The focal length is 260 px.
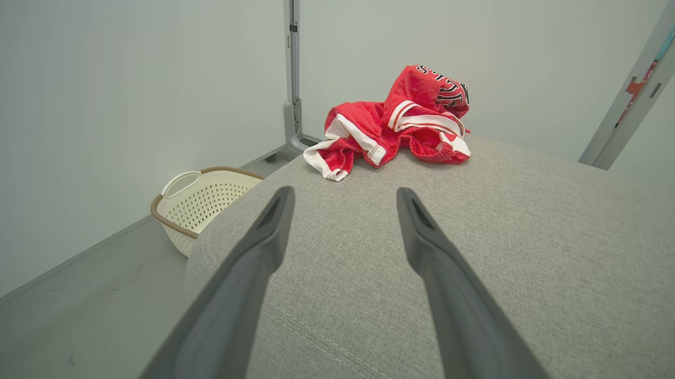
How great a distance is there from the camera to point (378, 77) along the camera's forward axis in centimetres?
86.7

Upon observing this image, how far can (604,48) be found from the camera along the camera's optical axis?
57.5 cm

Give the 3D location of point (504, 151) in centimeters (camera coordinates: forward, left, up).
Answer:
(44.1, -28.4, 4.6)

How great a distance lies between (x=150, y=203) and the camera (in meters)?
0.664

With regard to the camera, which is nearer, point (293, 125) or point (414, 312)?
point (414, 312)

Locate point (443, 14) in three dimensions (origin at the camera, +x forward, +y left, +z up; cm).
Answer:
(70.0, -28.4, 44.9)

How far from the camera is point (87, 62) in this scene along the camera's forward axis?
467 millimetres

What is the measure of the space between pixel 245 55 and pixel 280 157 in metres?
0.441

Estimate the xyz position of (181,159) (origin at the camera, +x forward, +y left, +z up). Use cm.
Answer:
(69.9, 43.2, 5.2)

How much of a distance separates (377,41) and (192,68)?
543mm

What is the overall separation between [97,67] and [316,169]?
1.638 feet

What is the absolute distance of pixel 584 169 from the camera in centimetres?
40.9

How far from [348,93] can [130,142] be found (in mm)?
672

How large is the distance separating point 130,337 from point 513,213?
2.236ft

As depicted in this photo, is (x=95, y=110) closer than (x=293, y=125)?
Yes

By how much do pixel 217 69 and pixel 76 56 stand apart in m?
0.300

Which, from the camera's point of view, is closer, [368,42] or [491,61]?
[491,61]

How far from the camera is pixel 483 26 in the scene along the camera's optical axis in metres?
0.669

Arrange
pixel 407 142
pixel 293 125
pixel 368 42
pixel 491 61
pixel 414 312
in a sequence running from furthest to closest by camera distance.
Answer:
pixel 293 125
pixel 368 42
pixel 491 61
pixel 407 142
pixel 414 312

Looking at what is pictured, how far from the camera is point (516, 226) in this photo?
27.7 centimetres

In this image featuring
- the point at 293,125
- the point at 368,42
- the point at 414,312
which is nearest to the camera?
the point at 414,312

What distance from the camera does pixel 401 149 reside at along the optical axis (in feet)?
1.372

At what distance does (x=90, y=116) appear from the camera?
499 millimetres
